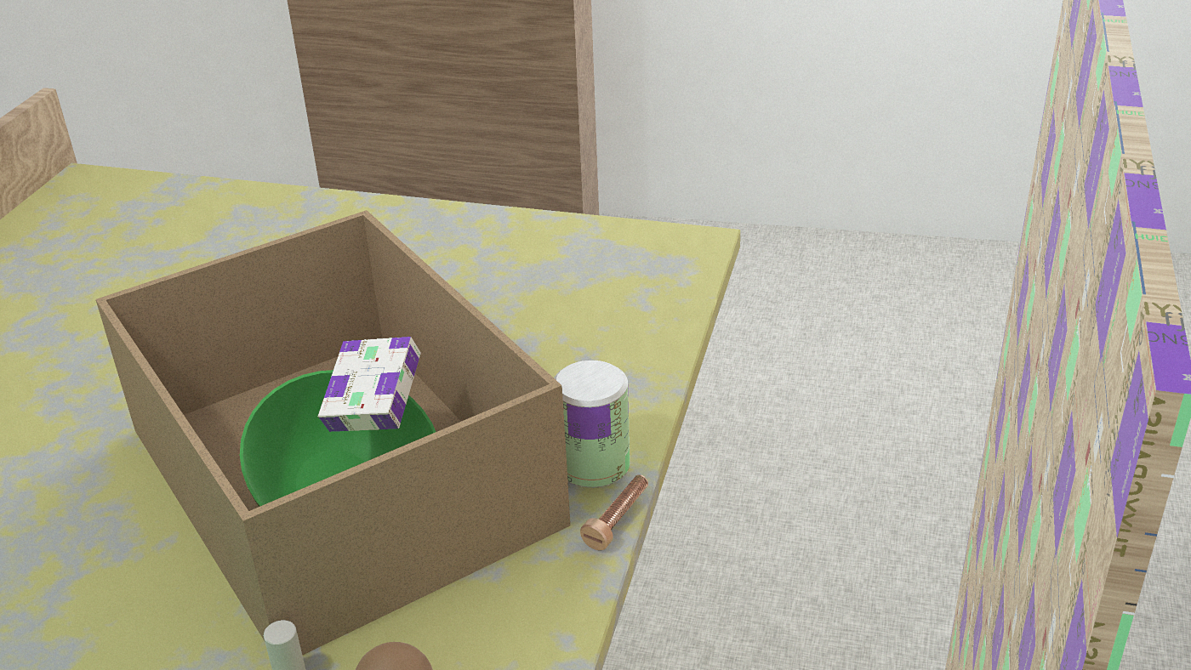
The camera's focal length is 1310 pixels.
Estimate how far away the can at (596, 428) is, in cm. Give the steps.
Physical size ~ 12.5 cm
Edge pixels: (588, 361), (604, 485)
Size in pixels = sqrt((604 - 588)**2 + (485 - 361)**2) = 125 px
Distance = focal length * physical size / size in pixels = 1310 * 12.5 / 125 = 131.0 cm
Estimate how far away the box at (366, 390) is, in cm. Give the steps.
Physical size ~ 9.5 cm
Edge pixels: (356, 429), (382, 338)
Size in pixels = sqrt((382 - 356)**2 + (429 - 338)**2) = 95 px
Distance = focal length * physical size / size in pixels = 1310 * 9.5 / 95 = 131.0 cm
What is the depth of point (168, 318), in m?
1.36
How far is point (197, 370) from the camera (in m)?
1.41
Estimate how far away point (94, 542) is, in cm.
126.6
